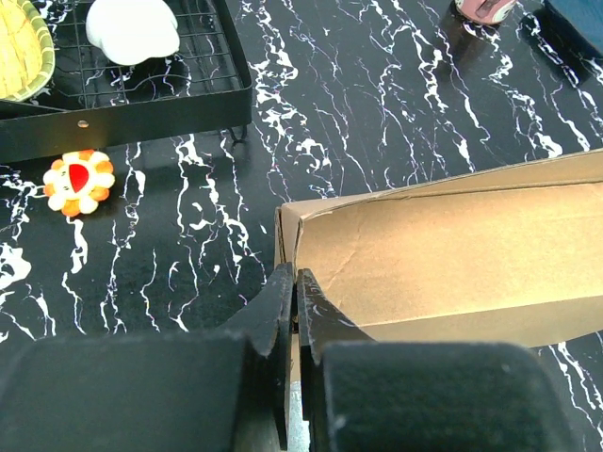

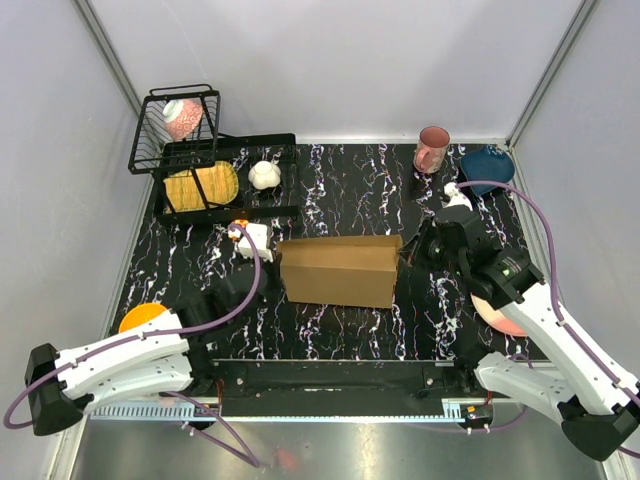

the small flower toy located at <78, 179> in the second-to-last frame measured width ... 6.3 centimeters
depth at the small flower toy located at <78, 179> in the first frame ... 33.4 centimeters
